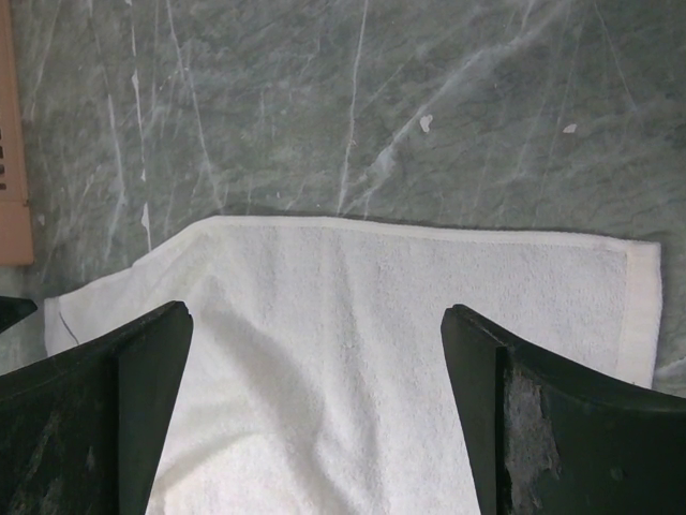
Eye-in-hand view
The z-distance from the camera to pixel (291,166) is 322 mm.
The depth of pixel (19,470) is 68 mm.
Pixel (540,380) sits 82 mm from the camera.
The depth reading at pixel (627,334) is 226 mm.
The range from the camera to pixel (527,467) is 85 mm.
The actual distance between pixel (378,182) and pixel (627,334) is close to 155 mm.
